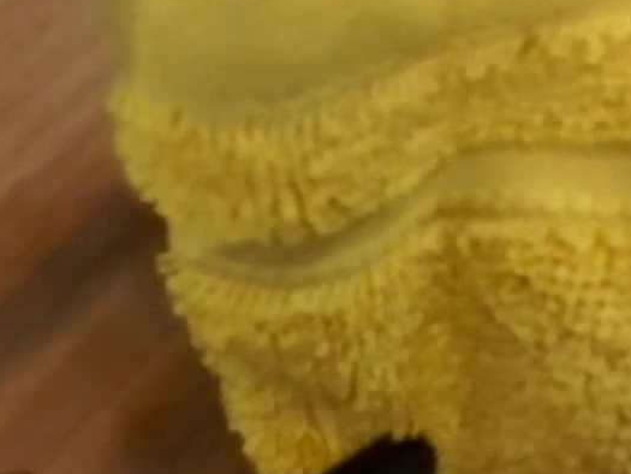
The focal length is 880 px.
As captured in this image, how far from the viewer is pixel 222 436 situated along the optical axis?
0.15m

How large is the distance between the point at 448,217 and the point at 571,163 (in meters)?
0.02

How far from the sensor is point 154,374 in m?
0.15

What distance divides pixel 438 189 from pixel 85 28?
65 millimetres

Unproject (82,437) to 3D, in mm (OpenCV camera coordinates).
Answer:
(-39, 34, 157)

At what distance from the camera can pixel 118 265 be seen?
0.15 meters

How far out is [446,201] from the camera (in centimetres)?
11.4

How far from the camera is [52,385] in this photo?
0.511 feet

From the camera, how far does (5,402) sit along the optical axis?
0.514 ft

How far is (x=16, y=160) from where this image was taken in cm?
15.0

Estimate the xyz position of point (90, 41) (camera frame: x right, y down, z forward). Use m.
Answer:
(-0.034, -0.030, 0.147)

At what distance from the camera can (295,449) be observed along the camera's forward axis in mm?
129

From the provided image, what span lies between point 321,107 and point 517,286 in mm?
33

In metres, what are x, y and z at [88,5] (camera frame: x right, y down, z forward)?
(-0.034, -0.035, 0.146)

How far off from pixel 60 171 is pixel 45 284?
0.02 meters

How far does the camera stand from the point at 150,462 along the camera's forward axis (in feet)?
0.52

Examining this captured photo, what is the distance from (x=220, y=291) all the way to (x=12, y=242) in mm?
48

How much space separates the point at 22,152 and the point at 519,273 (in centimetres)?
8.4
